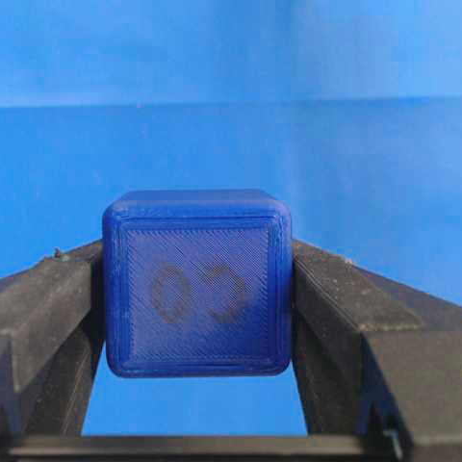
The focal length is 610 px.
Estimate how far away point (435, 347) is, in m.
0.090
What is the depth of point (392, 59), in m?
0.367
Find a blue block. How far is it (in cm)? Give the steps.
Position in the image: (195, 283)
Opposite edges: (104, 284), (290, 282)
Size in the image = √((290 - 104)² + (284 - 282)²) = 186 px
Physical size ≈ 3.9 cm
Distance = focal length · physical size / size in the image = 610 · 3.9 / 186 = 12.8 cm
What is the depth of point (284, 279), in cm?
12.9
